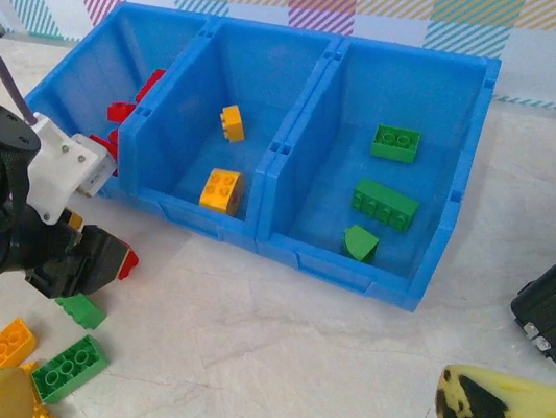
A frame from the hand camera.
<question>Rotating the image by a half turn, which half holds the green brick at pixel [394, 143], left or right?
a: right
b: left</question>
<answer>b</answer>
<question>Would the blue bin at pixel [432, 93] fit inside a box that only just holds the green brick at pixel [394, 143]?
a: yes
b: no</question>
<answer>b</answer>
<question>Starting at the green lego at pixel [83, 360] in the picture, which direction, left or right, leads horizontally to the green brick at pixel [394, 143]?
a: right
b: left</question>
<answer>a</answer>
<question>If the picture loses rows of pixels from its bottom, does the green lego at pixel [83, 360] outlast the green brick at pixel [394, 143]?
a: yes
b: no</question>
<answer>b</answer>
